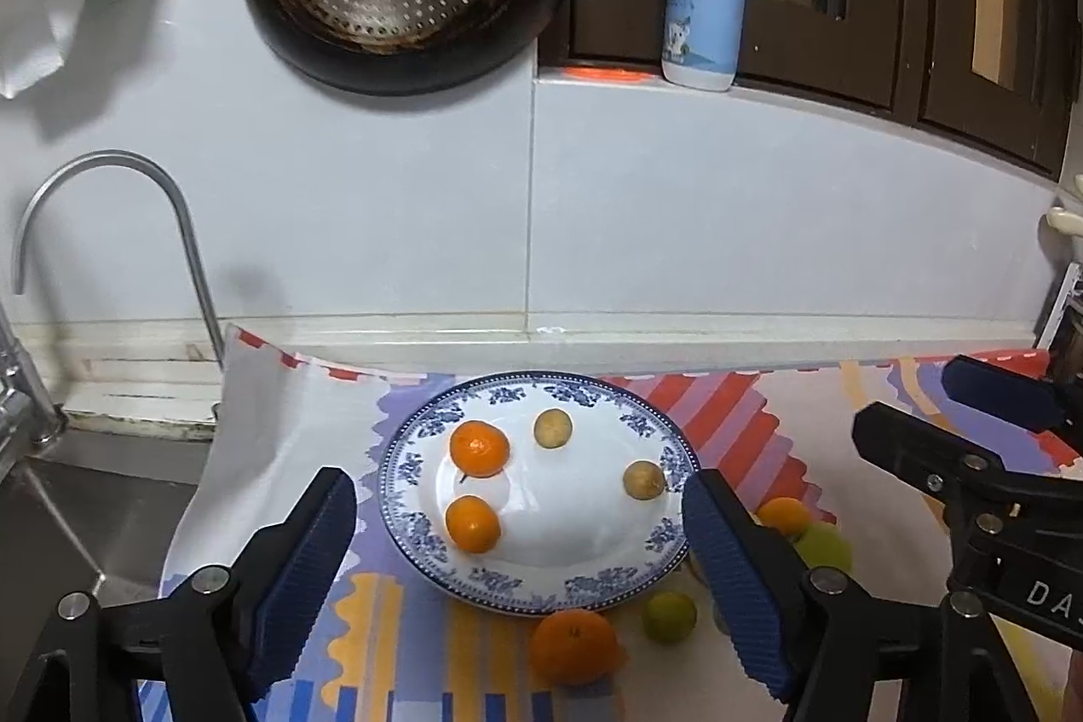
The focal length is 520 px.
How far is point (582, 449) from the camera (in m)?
0.374
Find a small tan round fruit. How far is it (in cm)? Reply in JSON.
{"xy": [550, 426], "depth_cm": 36.7}
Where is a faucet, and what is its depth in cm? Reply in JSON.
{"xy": [87, 160], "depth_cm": 20.2}
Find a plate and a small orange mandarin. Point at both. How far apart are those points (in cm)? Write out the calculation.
Plate: at (578, 545), depth ≈ 30.1 cm
Small orange mandarin: at (480, 449), depth ≈ 33.2 cm
Gap across the image ≈ 8.2 cm
Depth gap = 33.2 - 30.1 = 3.1 cm
Distance = √(gap across the image² + depth gap²) = √(8.2² + 3.1²) = 8.8 cm
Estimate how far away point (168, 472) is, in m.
0.352
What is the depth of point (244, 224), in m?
0.369
